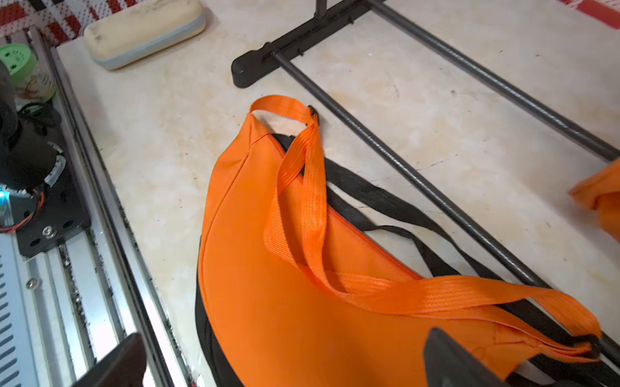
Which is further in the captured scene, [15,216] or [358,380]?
[15,216]

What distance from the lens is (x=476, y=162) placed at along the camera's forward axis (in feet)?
1.160

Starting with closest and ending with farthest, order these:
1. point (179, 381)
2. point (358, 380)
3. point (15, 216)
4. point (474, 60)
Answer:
point (358, 380)
point (179, 381)
point (15, 216)
point (474, 60)

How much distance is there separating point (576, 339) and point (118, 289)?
41.1 centimetres

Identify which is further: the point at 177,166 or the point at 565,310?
the point at 177,166

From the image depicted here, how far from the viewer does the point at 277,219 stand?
239 mm

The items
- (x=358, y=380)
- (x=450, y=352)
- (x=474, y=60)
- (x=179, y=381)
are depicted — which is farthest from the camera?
(x=474, y=60)

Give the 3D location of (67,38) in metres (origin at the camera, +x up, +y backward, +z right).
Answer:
(0.271, -0.477, -0.452)

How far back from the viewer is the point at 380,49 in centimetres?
43.6

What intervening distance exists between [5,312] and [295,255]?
0.959 feet

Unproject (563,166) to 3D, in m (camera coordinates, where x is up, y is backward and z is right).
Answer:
(0.029, -0.357, 0.286)

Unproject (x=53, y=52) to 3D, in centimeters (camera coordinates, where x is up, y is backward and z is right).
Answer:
(21.0, -40.7, -41.1)

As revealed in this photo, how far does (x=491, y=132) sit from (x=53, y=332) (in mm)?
519

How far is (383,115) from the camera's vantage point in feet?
1.248

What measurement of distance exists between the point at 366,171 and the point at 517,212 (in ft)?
0.525

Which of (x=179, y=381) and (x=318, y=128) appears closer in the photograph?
(x=179, y=381)

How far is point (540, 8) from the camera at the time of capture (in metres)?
0.491

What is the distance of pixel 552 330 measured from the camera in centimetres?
26.7

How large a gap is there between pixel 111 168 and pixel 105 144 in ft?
0.125

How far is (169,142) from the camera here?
0.344 m

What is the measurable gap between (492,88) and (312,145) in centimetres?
26.6

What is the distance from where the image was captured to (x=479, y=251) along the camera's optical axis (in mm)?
305

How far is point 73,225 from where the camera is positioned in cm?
27.8
